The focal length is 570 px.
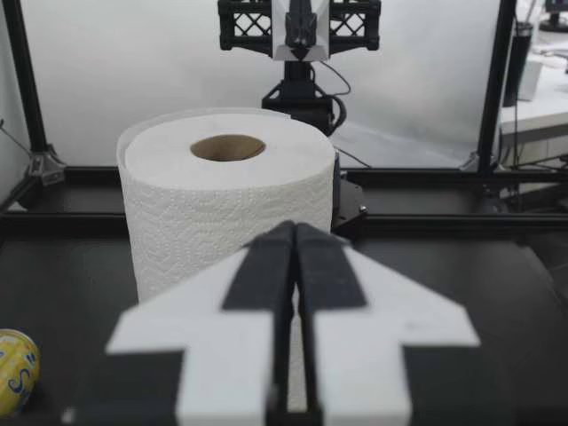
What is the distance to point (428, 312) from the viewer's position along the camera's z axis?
71mm

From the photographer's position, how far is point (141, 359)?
6.3 cm

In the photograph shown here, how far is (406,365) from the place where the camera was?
6.1 cm

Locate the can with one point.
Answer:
(16, 367)

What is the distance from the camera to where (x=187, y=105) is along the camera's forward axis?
81.5 cm

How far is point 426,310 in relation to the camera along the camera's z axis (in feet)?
0.236

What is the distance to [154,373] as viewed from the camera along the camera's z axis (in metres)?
0.060
